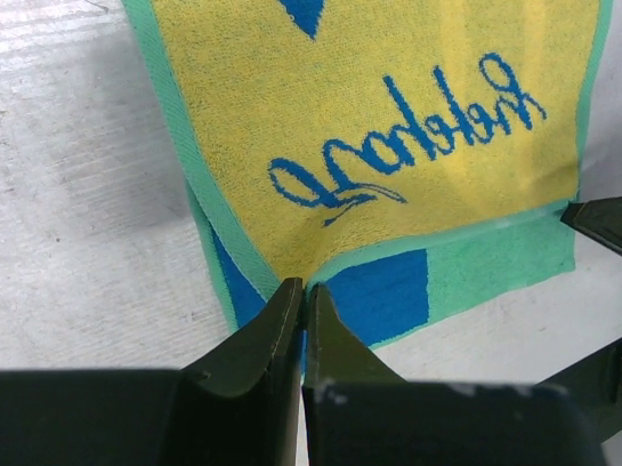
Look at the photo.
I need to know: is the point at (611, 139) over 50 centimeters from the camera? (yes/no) no
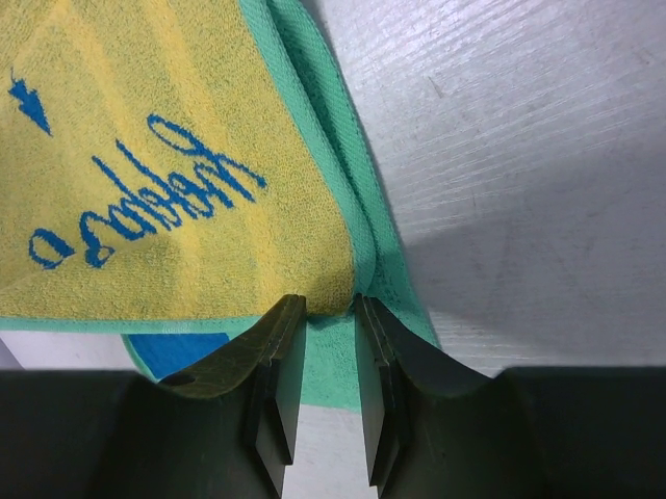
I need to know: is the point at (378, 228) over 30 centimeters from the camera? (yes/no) no
